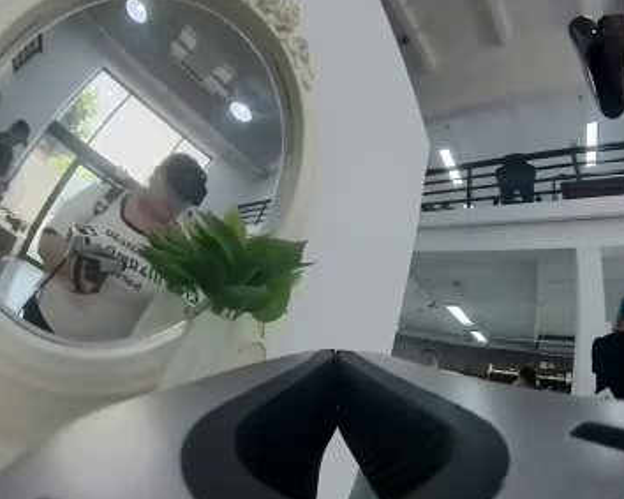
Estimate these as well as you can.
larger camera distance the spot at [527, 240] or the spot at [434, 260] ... the spot at [434, 260]
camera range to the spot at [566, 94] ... 2.64 m
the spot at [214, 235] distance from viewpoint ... 0.26 m
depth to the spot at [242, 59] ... 0.42 m
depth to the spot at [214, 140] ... 0.41 m
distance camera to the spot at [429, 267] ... 3.49 m
